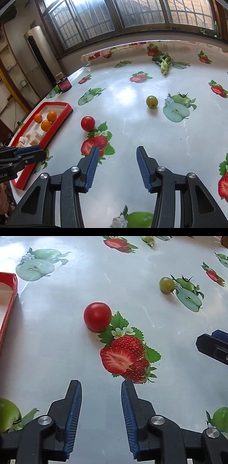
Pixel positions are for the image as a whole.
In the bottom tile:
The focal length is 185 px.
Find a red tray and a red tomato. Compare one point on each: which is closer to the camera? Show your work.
Red tray: at (2, 333), depth ≈ 16.0 cm
Red tomato: at (97, 316), depth ≈ 19.8 cm
Compare the depths: 16.0 < 19.8
Answer: red tray
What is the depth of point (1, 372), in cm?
16.5
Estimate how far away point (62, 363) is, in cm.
18.6
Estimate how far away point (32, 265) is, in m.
0.259
